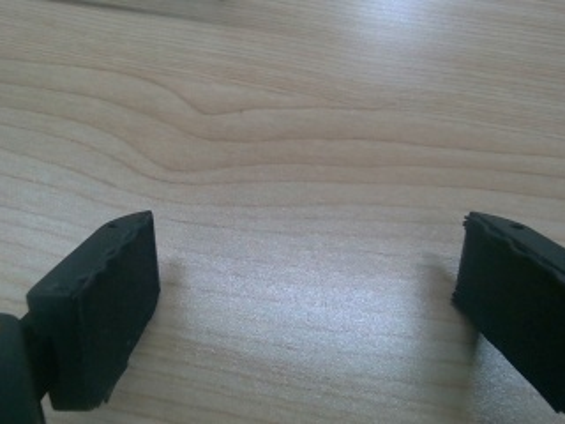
Taking the surface at (401, 207) as the closer one, how much farther is the surface at (166, 29)?
A: 5.9 centimetres
B: 3.7 centimetres
=> B
What's the depth of the table at pixel (272, 106) in this frame?
A: 5.4 centimetres
B: 13.4 centimetres
C: 8.5 centimetres
D: 3.5 centimetres
=> B
The surface at (210, 228) is how far from the camera?
A: 11.1 centimetres
B: 6.7 centimetres
=> A
The surface at (32, 257): more than 30 centimetres from the lens or not?
A: No
B: Yes
=> A
Please compute the straight-line distance between the surface at (166, 29) and the surface at (210, 228).
A: 9.3 centimetres
B: 6.5 centimetres
=> A
